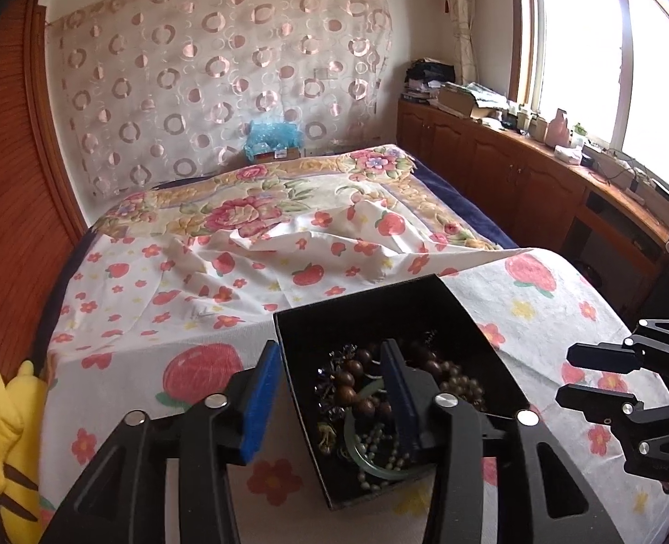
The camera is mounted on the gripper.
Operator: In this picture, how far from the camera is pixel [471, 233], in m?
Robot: 0.841 metres
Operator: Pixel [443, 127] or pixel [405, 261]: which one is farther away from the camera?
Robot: Pixel [443, 127]
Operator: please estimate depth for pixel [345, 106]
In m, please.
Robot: 1.744 metres
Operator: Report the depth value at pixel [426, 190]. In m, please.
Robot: 1.056 metres
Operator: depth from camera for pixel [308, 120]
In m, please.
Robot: 1.750 metres
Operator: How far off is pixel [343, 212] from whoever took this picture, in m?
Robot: 0.859 metres
